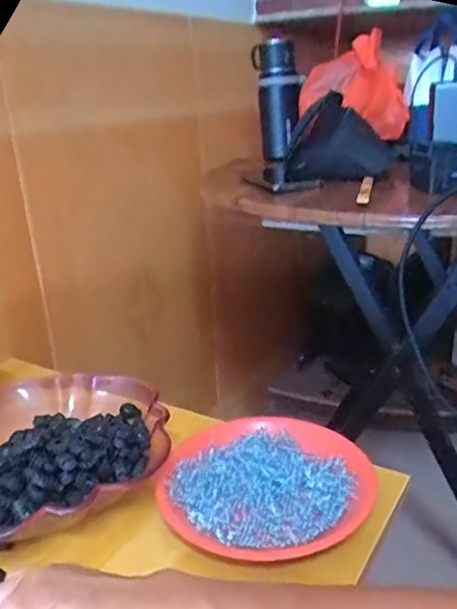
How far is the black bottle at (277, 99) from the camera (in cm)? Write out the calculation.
Edges: (269, 38), (284, 158)
Physical span ≈ 26.1 cm
Apparent span = √((284 − 269)² + (158 − 38)²) = 121 px
Focal length ≈ 570 px
Depth = focal length × physical span / apparent span = 570 × 26.1 / 121 = 123.0 cm
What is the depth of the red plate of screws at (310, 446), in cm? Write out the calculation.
Edges: (155, 489), (376, 489)
Physical span ≈ 21.0 cm
Apparent span = 376 − 155 = 221 px
Depth = focal length × physical span / apparent span = 570 × 21.0 / 221 = 54.2 cm
